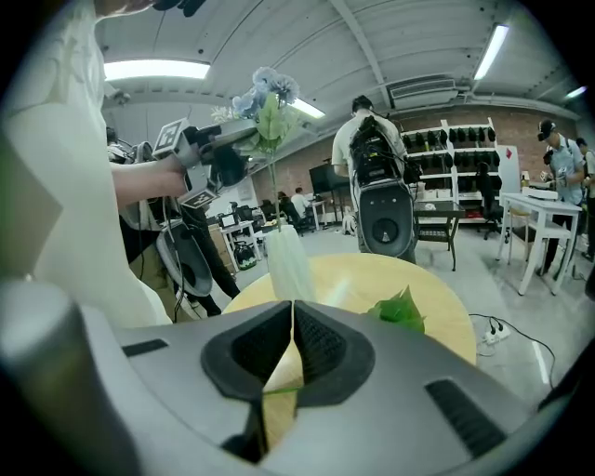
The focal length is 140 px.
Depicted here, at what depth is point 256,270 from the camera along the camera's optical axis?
2.281 m

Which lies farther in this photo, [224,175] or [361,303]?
[361,303]

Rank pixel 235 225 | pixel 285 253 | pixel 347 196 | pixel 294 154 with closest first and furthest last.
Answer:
pixel 285 253, pixel 235 225, pixel 347 196, pixel 294 154

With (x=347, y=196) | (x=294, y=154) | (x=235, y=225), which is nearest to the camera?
(x=235, y=225)

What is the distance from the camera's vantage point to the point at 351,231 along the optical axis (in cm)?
279.4

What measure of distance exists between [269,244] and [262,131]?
0.580 ft

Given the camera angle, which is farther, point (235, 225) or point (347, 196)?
point (347, 196)

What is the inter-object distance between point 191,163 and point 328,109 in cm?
368.1

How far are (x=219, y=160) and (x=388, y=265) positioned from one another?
517mm

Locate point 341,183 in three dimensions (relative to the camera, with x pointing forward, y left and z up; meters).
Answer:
(3.293, -1.147, 1.240)

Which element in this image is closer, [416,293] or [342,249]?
[416,293]

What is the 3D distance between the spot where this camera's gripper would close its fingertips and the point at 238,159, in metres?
0.241

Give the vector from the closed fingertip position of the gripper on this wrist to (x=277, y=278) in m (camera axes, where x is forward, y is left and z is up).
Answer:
(0.103, 0.021, -0.016)

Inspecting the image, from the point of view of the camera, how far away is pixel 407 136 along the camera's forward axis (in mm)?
1829

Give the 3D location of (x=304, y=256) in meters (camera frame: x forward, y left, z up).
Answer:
(0.215, -0.014, -0.035)

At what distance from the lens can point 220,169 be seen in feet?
0.725

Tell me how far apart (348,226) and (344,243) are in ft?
1.415

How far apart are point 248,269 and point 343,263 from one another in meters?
2.189

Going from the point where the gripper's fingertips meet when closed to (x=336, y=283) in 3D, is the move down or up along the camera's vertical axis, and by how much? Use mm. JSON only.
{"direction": "down", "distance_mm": 91}

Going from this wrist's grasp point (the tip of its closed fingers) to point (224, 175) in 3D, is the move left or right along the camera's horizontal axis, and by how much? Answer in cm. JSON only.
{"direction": "left", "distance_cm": 12.2}

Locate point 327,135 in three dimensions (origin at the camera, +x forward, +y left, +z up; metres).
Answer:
(3.301, -0.870, 2.657)

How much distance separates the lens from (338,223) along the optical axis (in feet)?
12.575

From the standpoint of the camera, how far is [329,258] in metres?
0.539

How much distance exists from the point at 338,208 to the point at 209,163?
147.58 inches

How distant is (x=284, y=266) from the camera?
20.0 centimetres

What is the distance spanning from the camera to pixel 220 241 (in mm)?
2052

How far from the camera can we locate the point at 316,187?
3.777 meters
